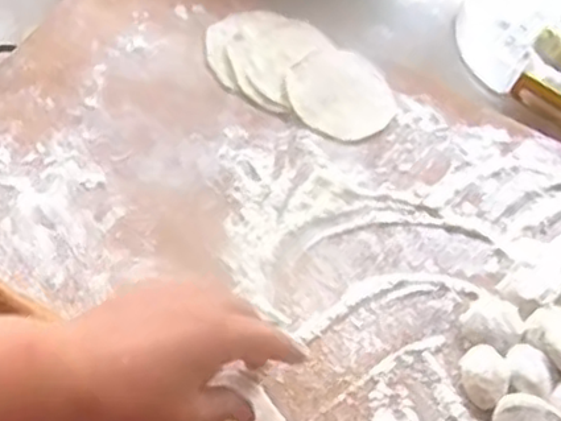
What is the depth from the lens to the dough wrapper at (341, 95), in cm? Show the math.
Opposite edges: (286, 95), (393, 95)
True size across the view ≈ 7.4 cm
Size in the image = 393 - 286 = 107 px
Focal length ≈ 790 px
Depth = focal length * true size / size in the image = 790 * 7.4 / 107 = 54.6 cm
